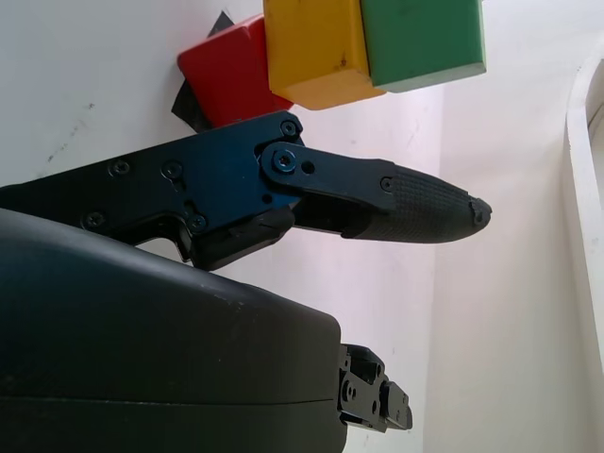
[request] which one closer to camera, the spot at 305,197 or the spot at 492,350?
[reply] the spot at 305,197
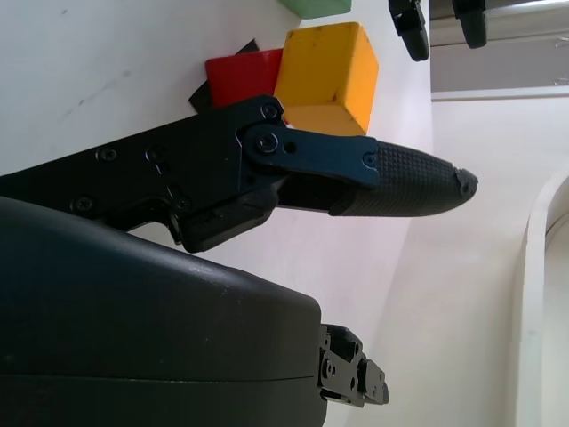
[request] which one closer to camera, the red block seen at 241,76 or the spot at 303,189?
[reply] the spot at 303,189
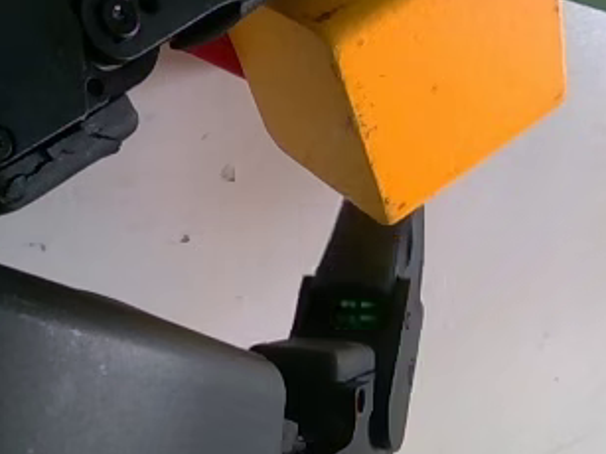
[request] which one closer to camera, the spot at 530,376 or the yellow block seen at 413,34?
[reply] the yellow block seen at 413,34
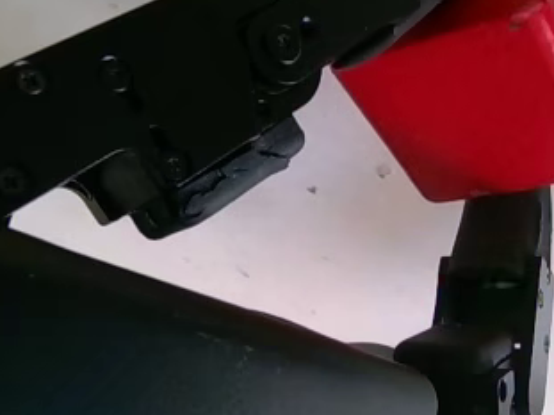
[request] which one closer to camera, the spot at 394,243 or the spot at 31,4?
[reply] the spot at 31,4
